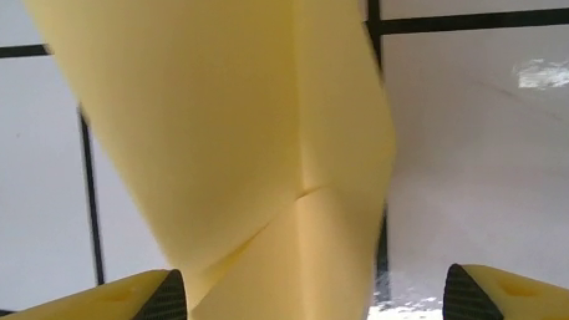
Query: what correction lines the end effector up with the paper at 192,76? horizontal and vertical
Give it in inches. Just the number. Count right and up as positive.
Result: -1.2, 0.9
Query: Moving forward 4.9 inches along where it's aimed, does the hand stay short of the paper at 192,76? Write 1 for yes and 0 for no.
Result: 0
